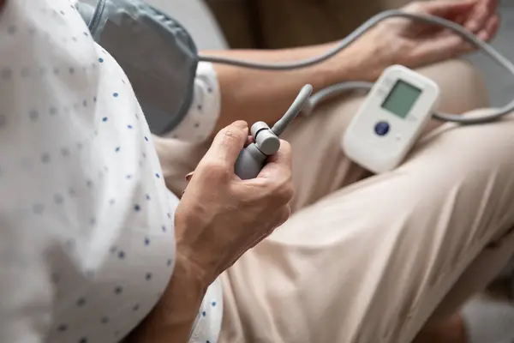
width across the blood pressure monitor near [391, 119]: 6.9 cm.
